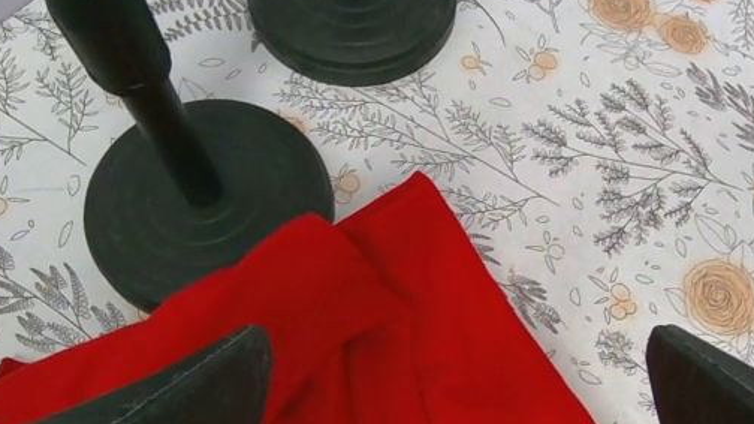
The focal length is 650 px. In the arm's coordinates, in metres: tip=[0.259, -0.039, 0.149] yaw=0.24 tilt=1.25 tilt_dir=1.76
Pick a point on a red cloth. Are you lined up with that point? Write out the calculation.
Red cloth: pixel (424, 402)
Spot straight below the gripper: (427, 406)
Error right in the image ≈ -0.002 m
Error up in the image ≈ 0.001 m
Image right, in the arm's axes = (cos(yaw), sin(yaw)) = (cos(0.24), sin(0.24)) = (0.971, 0.238)
Image up, in the arm's axes = (-sin(yaw), cos(yaw)) = (-0.238, 0.971)
Move = error right × image right + error up × image up = -0.002 × (0.971, 0.238) + 0.001 × (-0.238, 0.971) = (-0.002, 0.000) m
Target = tip + move = (0.259, -0.039) + (-0.002, 0.000) = (0.257, -0.039) m
Length of the move = √((-0.002)² + 0.000²) = 0.002 m
Lined up (within 0.02 m)? 0.002 < 0.02, so yes
